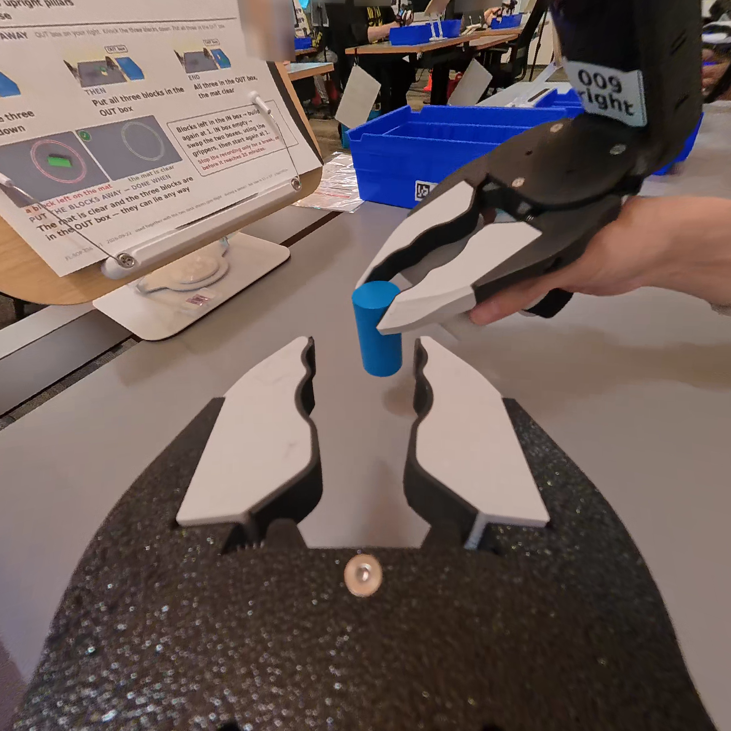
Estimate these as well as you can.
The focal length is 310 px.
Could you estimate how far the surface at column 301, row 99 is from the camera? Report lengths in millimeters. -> 1818
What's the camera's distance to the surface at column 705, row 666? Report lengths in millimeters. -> 149
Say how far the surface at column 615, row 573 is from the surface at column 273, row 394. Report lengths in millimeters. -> 85
